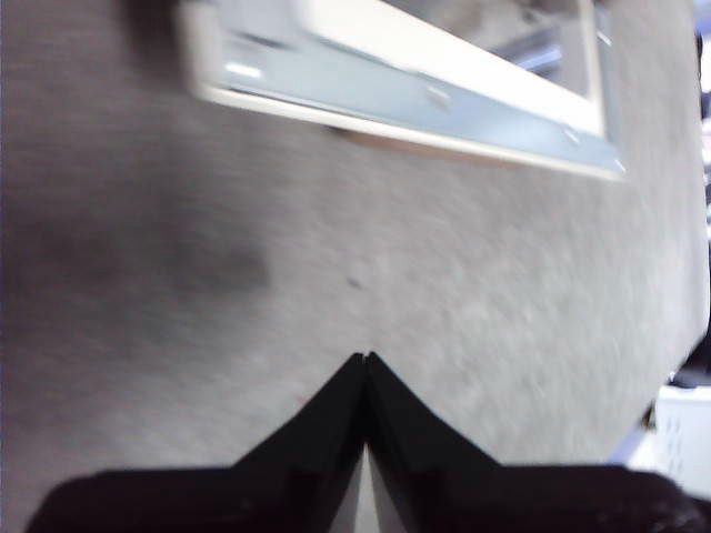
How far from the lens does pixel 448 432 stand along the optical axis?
3.51 inches

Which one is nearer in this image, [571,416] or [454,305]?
[454,305]

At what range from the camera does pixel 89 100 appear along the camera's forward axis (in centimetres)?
13.0

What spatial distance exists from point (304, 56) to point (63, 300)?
8.4 cm

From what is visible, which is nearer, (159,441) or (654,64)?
(159,441)

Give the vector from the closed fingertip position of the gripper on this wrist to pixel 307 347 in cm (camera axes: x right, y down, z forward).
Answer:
(-2.0, 0.2, 4.7)

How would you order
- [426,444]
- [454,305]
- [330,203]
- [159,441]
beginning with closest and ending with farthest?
[426,444] → [159,441] → [330,203] → [454,305]

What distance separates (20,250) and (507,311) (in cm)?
24.3

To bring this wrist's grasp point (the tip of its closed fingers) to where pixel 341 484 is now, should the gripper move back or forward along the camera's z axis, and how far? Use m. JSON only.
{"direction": "back", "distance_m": 0.042}

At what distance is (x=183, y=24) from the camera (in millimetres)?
151

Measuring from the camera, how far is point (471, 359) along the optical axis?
0.264m

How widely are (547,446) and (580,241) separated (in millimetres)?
156

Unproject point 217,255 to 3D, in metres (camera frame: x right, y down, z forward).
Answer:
(-0.045, -0.003, 0.155)

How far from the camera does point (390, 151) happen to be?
0.723 feet

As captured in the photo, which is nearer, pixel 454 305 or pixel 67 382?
pixel 67 382

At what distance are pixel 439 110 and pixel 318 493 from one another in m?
0.133

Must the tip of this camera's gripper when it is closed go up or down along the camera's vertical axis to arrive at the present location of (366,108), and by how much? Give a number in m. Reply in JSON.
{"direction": "up", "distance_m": 0.072}

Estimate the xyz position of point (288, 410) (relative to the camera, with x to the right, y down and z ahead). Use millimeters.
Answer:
(-26, 49, 172)

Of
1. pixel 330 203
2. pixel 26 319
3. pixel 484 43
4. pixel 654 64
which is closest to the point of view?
pixel 26 319

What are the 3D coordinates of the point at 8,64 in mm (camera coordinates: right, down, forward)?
(-83, -47, 117)

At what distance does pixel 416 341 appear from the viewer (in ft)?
0.748

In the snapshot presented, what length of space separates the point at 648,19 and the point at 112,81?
619 mm

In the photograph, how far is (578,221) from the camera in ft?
1.269

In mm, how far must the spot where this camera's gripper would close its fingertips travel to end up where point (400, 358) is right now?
89

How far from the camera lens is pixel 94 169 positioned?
0.428 feet

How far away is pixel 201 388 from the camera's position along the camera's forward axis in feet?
0.489
